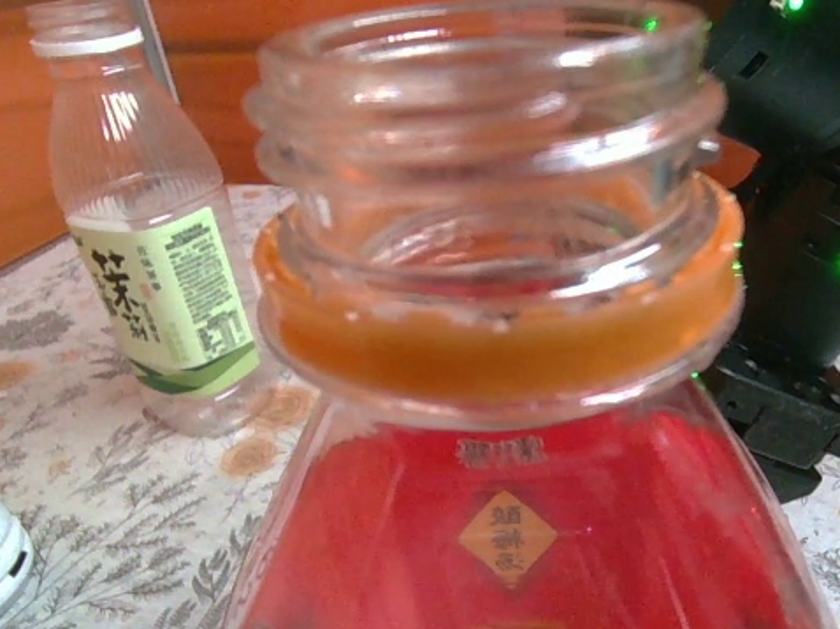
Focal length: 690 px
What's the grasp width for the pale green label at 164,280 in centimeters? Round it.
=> Approximately 6 centimeters.
